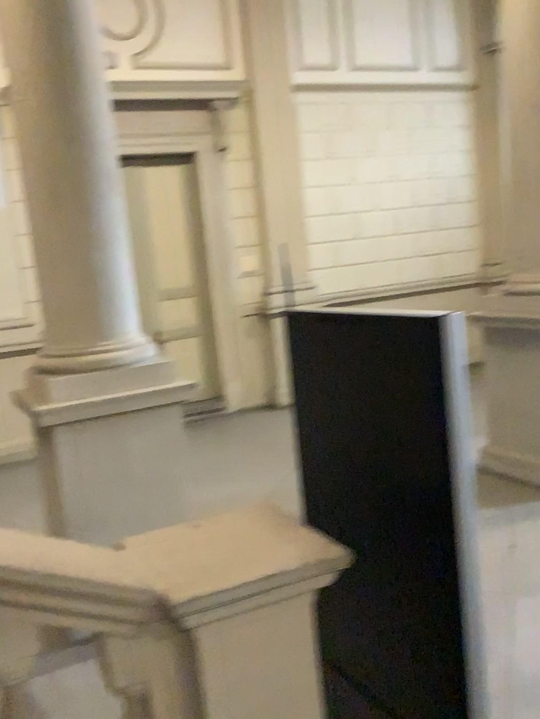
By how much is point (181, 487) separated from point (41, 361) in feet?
3.56

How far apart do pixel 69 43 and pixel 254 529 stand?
306cm

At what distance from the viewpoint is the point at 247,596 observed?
164 cm

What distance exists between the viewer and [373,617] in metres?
2.09

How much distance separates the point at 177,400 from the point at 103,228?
1.03 m

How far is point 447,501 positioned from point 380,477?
0.24 meters

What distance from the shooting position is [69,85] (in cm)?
393

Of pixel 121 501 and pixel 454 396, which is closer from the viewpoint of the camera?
pixel 454 396

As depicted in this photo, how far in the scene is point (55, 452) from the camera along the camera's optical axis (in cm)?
393

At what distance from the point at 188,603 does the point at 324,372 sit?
794 mm

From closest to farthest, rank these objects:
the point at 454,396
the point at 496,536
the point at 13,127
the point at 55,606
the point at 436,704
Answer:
the point at 55,606, the point at 454,396, the point at 436,704, the point at 13,127, the point at 496,536

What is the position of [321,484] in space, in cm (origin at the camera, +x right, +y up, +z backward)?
(15, -37, -222)

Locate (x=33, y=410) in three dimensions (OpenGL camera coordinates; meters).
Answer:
(-1.23, -0.27, -3.86)

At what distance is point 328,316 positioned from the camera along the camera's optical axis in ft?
6.78

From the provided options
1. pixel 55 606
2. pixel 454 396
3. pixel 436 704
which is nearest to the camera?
pixel 55 606

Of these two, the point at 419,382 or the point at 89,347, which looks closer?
the point at 419,382

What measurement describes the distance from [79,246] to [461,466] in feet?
9.39

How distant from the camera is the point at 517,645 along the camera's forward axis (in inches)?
142

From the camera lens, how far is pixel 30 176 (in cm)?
395

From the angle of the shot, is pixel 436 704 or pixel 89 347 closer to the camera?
pixel 436 704

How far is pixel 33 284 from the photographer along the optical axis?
4047mm

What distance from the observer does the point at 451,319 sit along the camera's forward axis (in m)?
1.71

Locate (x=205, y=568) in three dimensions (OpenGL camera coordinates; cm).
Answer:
(-15, -48, -169)
